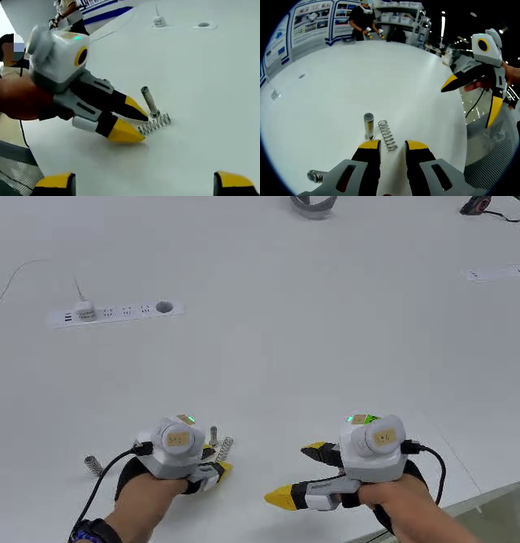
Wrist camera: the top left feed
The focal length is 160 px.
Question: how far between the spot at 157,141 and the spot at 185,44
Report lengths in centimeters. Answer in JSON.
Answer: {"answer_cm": 29.1}

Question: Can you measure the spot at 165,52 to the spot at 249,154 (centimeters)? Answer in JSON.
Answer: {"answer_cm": 32.5}

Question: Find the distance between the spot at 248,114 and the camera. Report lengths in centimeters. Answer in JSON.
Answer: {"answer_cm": 18.9}

